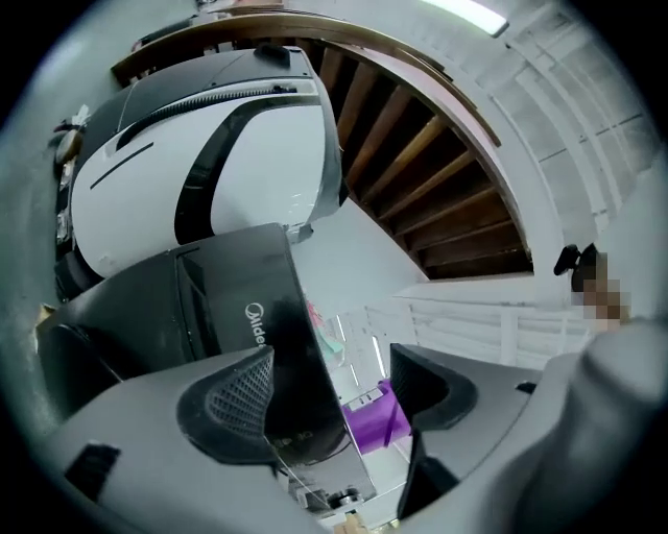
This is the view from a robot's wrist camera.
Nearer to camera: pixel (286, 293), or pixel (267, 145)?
Pixel (286, 293), I think.

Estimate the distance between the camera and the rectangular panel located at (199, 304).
Around 12.4 centimeters.

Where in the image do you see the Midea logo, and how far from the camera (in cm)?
(257, 324), 13.6 centimeters

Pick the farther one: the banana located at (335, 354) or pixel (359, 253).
I can't spot any banana.

